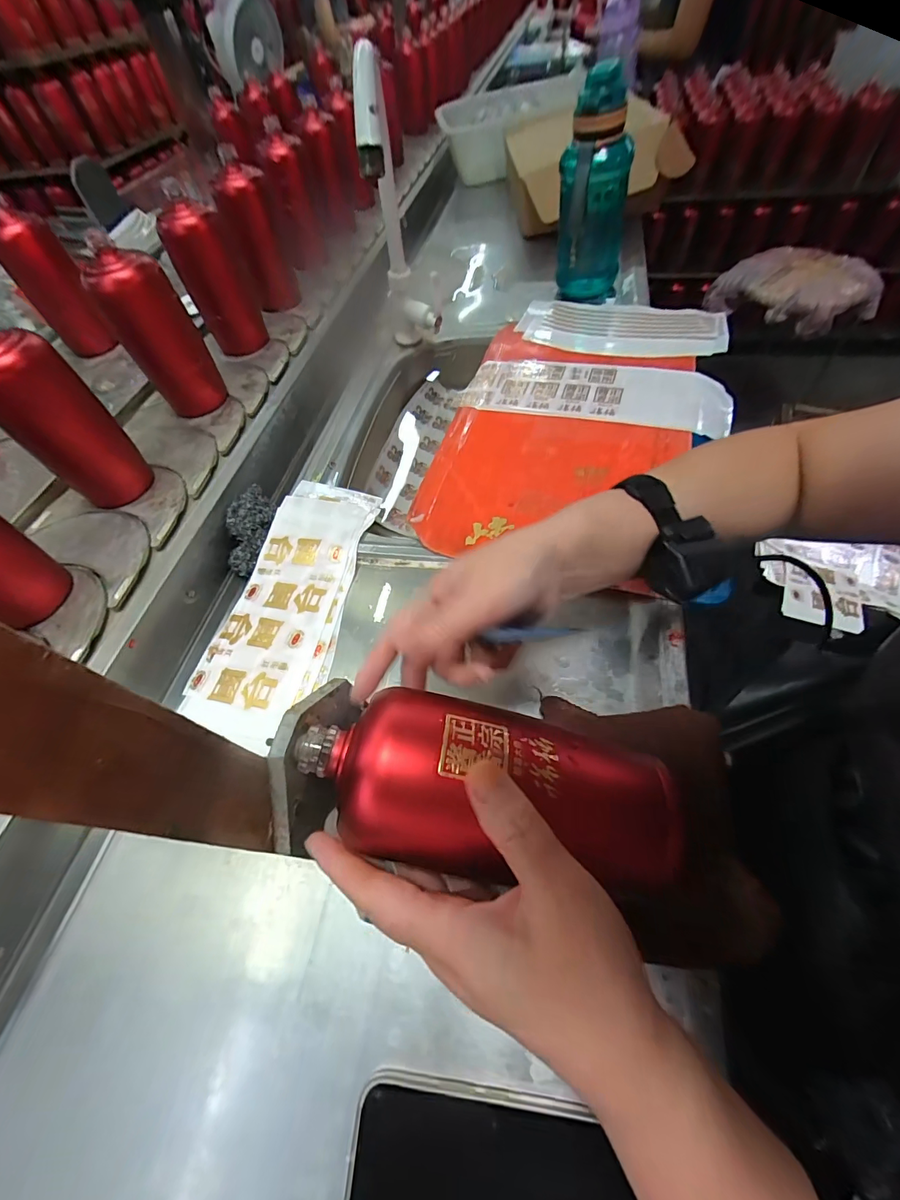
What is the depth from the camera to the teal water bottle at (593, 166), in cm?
64.9
